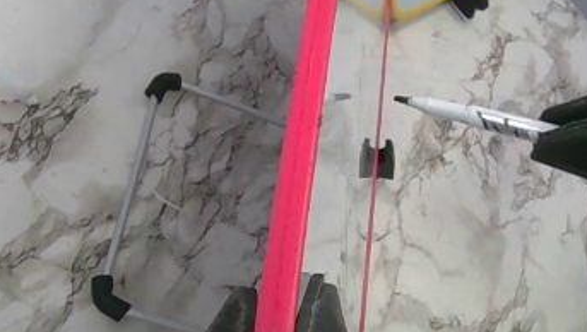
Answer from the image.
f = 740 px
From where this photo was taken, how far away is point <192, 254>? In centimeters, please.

Somewhere near 40.6 centimeters.

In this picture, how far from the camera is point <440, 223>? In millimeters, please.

535 millimeters from the camera.

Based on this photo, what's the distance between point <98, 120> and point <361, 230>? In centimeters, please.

Looks like 18.4 centimeters.

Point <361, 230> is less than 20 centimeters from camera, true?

No.

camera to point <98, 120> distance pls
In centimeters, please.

About 41.3 centimeters.

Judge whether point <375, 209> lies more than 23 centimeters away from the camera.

Yes.

